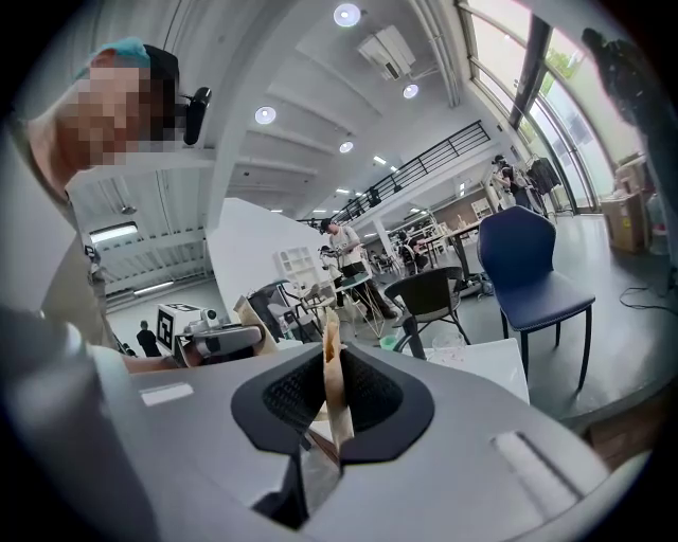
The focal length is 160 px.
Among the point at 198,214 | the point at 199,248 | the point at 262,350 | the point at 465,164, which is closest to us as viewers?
the point at 262,350

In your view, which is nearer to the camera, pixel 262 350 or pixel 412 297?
pixel 262 350

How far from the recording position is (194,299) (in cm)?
347.8

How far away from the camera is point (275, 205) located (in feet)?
24.868

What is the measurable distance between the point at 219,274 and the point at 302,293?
1.732m

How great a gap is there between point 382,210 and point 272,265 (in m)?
4.603

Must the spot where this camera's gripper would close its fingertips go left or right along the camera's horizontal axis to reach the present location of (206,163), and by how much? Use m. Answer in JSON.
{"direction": "left", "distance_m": 1.392}

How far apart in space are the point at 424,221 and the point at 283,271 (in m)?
5.085

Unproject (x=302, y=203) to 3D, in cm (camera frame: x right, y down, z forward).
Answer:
(-200.0, -335.9, 811.0)

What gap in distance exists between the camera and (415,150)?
468.7 cm

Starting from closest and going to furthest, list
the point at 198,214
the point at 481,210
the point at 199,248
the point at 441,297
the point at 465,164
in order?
the point at 441,297 < the point at 198,214 < the point at 199,248 < the point at 465,164 < the point at 481,210

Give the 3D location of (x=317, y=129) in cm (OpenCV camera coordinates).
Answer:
(-78.7, -475.4, 453.6)

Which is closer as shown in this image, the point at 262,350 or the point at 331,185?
the point at 262,350

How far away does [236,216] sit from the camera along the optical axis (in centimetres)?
316.6

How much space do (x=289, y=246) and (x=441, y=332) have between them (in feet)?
13.101

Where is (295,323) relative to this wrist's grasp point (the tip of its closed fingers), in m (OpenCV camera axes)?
(-0.549, 0.649, 1.776)

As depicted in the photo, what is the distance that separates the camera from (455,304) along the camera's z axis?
0.884 metres

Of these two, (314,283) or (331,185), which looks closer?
(314,283)

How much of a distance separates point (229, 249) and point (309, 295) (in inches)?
71.62

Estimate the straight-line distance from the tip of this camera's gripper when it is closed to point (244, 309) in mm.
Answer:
169

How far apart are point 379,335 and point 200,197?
3.089 m

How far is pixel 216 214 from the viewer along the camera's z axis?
6.686ft

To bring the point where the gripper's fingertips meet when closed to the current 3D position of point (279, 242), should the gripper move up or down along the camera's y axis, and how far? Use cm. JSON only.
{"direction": "up", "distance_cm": 67.6}

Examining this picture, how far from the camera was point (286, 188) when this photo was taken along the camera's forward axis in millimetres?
6820

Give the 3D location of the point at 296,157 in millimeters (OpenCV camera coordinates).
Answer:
(-1711, -4277, 5437)

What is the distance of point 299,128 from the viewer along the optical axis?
4.261 m

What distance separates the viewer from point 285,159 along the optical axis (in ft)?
17.443
